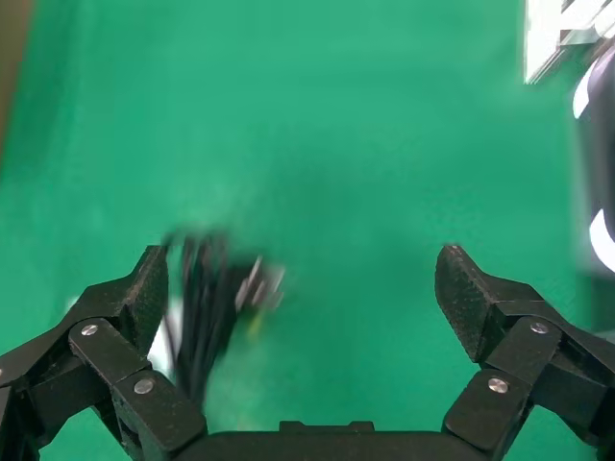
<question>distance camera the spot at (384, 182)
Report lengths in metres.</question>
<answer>around 0.272 metres</answer>
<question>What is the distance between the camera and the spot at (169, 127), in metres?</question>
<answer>around 0.285 metres</answer>
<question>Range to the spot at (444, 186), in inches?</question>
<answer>around 10.6 inches</answer>
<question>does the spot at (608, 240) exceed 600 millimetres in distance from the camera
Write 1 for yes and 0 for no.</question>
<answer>0</answer>
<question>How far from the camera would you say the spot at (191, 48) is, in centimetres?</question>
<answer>around 29.1 centimetres</answer>
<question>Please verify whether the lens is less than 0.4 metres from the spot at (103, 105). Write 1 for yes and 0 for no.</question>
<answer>1</answer>
